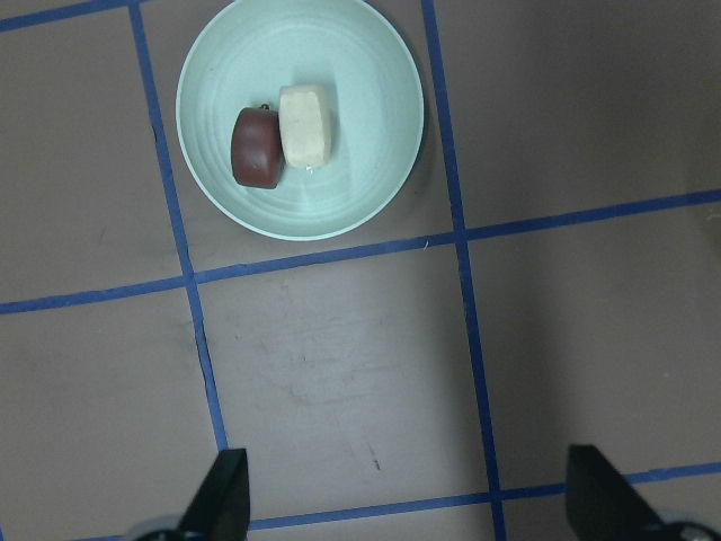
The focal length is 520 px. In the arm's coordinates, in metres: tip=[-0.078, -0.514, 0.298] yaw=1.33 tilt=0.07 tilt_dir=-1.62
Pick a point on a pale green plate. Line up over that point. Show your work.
Pale green plate: pixel (261, 45)
Going straight down, the gripper lands at: (399, 297)
Gap right in the image ≈ -0.114 m
Gap up in the image ≈ 0.212 m
Image right, in the arm's axes = (cos(yaw), sin(yaw)) = (cos(1.33), sin(1.33)) = (0.238, 0.971)
Image up, in the arm's axes = (-sin(yaw), cos(yaw)) = (-0.971, 0.238)
Move = gap right * image right + gap up * image up = -0.114 * (0.238, 0.971) + 0.212 * (-0.971, 0.238) = (-0.233, -0.060) m
Target = tip + move = (-0.078, -0.514) + (-0.233, -0.060) = (-0.311, -0.574) m
Distance to move = sqrt((-0.233)^2 + (-0.060)^2) = 0.241 m
Lined up to begin with (within 0.02 m)? 0.241 >= 0.02, so no
